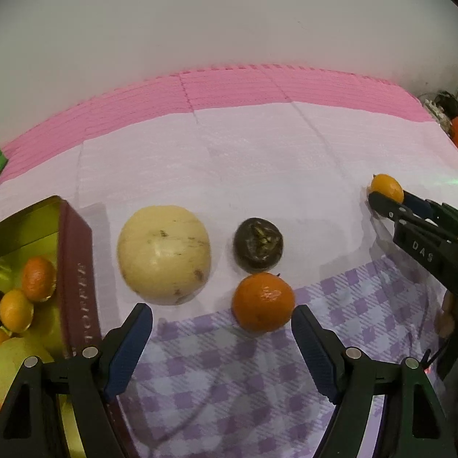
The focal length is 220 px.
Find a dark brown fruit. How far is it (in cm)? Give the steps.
Pixel: (258, 245)
Edges: (233, 245), (283, 245)
Apparent size = 283 − 233 = 50 px
Actual size ≈ 3.6 cm
Depth = focal length × actual size ÷ apparent size = 220 × 3.6 ÷ 50 = 15.8 cm
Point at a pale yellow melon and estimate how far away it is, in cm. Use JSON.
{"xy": [164, 254], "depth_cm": 12.3}
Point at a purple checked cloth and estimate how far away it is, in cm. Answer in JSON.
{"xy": [220, 408], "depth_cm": 12.2}
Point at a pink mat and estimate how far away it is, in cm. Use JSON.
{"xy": [238, 88], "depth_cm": 27.6}
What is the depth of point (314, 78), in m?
0.303
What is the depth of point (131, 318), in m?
0.091
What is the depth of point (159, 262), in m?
0.122
